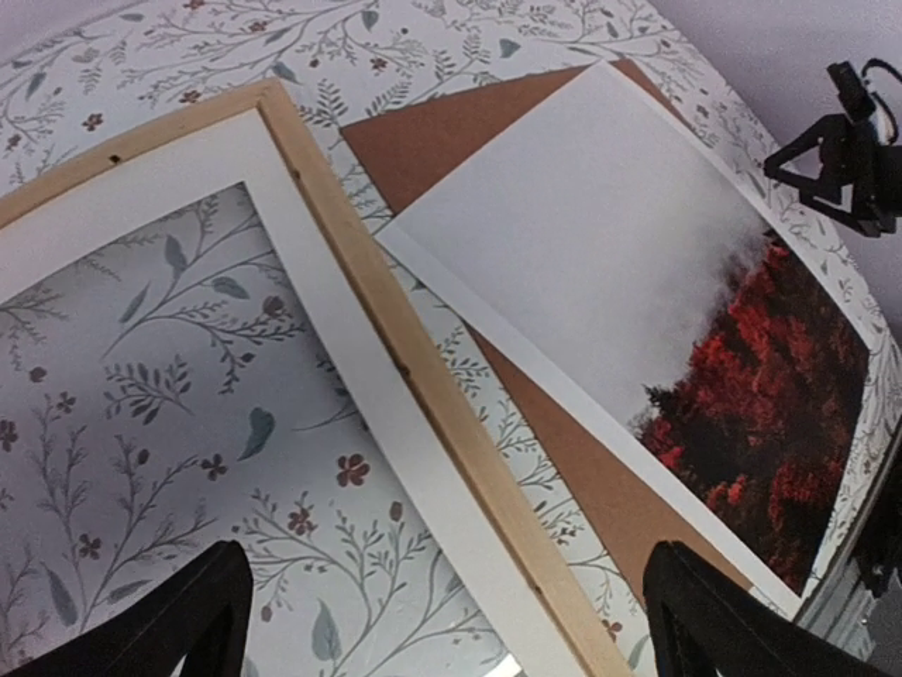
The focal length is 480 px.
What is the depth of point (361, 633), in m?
0.197
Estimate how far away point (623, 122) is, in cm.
35.4
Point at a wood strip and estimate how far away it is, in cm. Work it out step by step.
Pixel: (461, 433)
Opposite edges: (419, 399), (453, 379)
Span in the image = sqrt((453 - 419)^2 + (399 - 379)^2) = 39 px
True span ≈ 1.9 cm
Distance = focal length * true span / span in the image = 480 * 1.9 / 39 = 23.4 cm
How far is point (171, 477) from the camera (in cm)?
20.1
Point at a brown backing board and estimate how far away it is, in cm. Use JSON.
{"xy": [412, 147], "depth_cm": 29.3}
